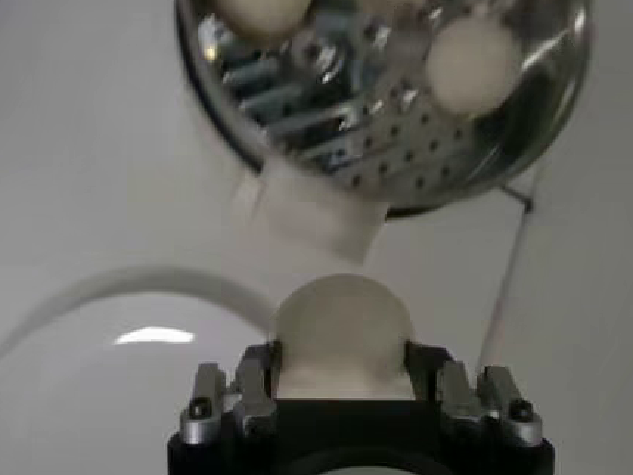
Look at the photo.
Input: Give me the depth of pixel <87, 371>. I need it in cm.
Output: 43.7 cm.
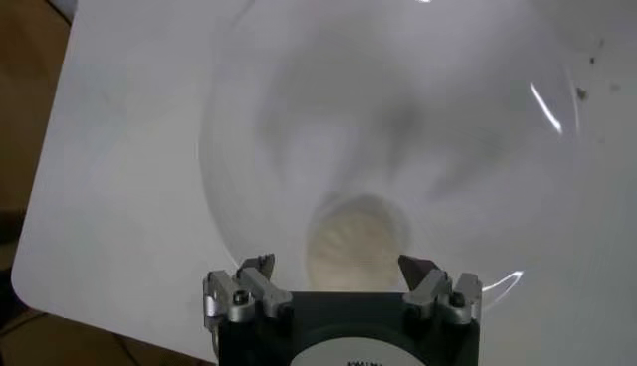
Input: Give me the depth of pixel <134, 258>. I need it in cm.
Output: 30.4 cm.
